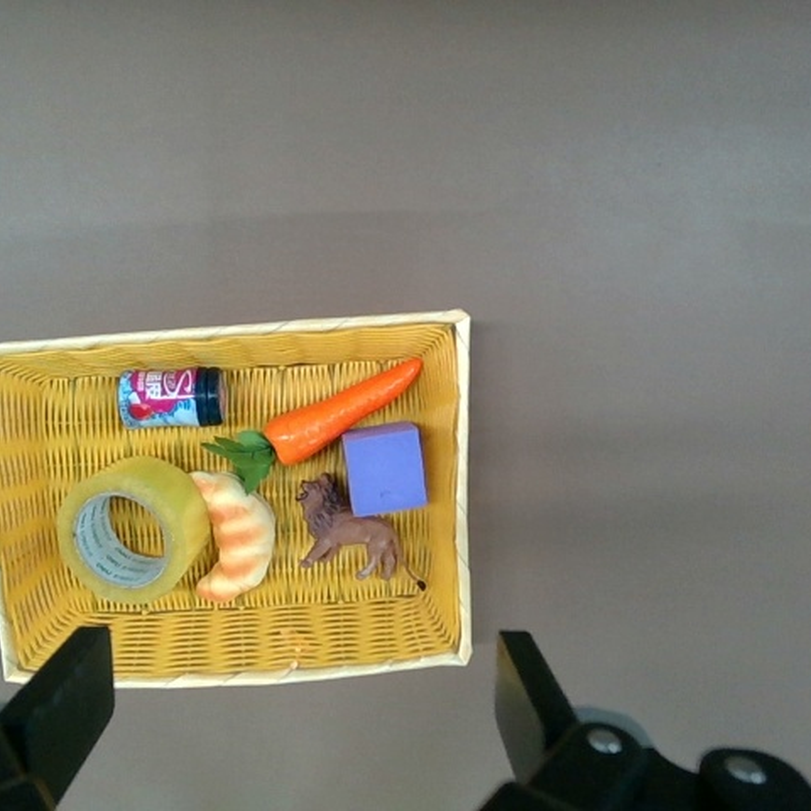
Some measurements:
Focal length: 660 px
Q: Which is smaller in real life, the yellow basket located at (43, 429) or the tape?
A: the tape
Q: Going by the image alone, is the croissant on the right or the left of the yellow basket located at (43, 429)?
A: right
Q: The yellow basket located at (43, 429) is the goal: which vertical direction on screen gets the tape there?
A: up
